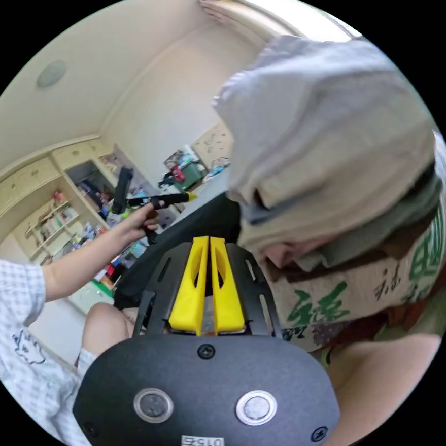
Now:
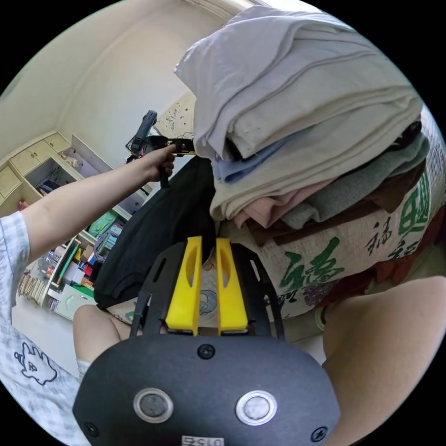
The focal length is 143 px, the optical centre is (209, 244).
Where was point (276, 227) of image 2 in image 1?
[289, 267]
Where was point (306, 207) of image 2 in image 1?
[316, 254]
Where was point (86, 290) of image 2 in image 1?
[103, 287]
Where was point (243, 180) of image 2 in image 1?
[264, 225]
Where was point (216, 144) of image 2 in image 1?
[245, 194]
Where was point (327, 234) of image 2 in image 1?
[335, 278]
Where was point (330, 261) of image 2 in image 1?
[336, 302]
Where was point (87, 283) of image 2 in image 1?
[106, 281]
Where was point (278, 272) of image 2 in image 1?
[287, 307]
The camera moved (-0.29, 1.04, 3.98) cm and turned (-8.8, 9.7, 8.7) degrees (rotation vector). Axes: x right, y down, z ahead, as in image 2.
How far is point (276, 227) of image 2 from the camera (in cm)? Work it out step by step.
In image 1: (289, 267)
Lens distortion: too large to triangulate
Depth ≈ 19.0 cm
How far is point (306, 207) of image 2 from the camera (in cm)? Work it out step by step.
In image 1: (316, 254)
Lens distortion: too large to triangulate
Depth ≈ 15.0 cm
